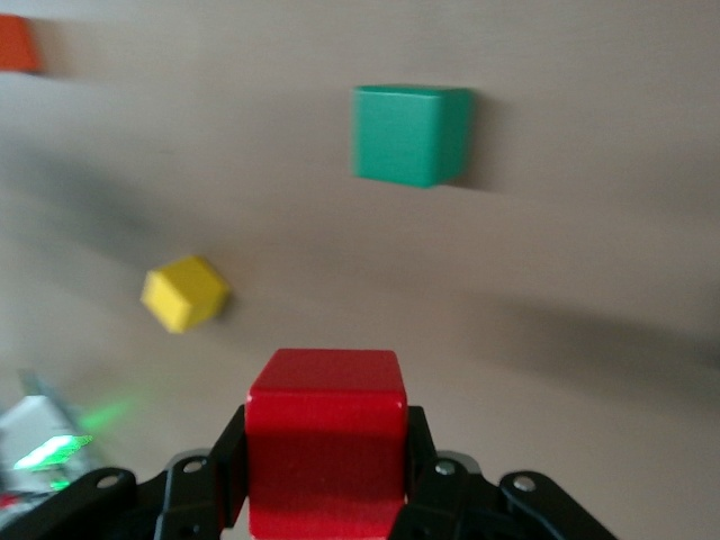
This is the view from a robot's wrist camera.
Relative to the yellow cube at x=186, y=293, the small green cube at x=411, y=128 is on the right in the image.
The side of the image the red block at x=326, y=411 must move toward to reach the yellow cube at x=186, y=293 is the left.
With the small green cube at x=411, y=128 as reference, camera depth of the red block at x=326, y=411: closer.
In image terms, the vertical direction the small green cube at x=411, y=128 must move to reach the yellow cube at x=186, y=293 is down.
In terms of distance from the viewer, the yellow cube at x=186, y=293 is, compared with the small green cube at x=411, y=128, farther.
Considering only the image's vertical axis, the way the small green cube at x=411, y=128 lies from the red block at x=326, y=411 is up.
